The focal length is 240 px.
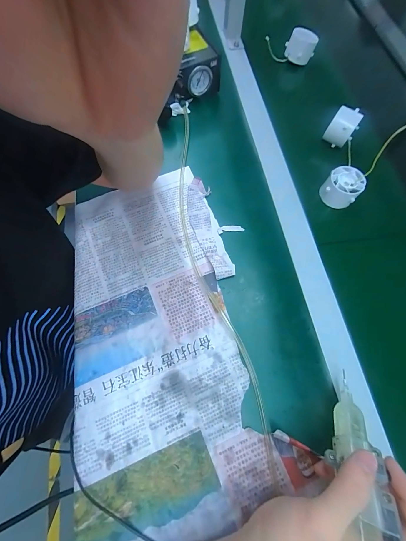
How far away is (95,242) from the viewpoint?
34.1 centimetres

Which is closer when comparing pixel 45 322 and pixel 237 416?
pixel 237 416

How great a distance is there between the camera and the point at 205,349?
0.288 metres

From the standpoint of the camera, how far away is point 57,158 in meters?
0.255

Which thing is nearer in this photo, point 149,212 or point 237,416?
point 237,416

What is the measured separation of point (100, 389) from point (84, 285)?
0.134 meters

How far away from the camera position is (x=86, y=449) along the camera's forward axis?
26.0 centimetres

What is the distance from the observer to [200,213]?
13.88 inches

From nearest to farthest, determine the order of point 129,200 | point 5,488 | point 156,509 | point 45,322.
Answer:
1. point 156,509
2. point 45,322
3. point 129,200
4. point 5,488

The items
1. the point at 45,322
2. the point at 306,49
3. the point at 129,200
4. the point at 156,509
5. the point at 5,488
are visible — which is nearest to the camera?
the point at 156,509

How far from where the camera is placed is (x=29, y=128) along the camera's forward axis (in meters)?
0.211

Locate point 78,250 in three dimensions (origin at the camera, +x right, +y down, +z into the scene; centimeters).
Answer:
(-17.7, -2.8, 33.5)

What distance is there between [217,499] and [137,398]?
13.1cm

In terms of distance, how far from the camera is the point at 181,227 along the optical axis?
34.8 cm

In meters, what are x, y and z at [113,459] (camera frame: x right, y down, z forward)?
(-0.098, 0.205, 0.256)

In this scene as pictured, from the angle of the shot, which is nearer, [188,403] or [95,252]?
[188,403]

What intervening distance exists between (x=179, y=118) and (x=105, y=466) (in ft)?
1.680

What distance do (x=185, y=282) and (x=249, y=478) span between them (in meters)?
0.227

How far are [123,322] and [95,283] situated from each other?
6.7 centimetres

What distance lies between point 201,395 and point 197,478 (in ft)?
0.260

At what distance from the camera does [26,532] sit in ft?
2.409

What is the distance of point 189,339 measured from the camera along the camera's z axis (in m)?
0.295

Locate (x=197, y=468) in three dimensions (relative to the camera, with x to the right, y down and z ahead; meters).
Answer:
(-0.006, 0.212, 0.253)
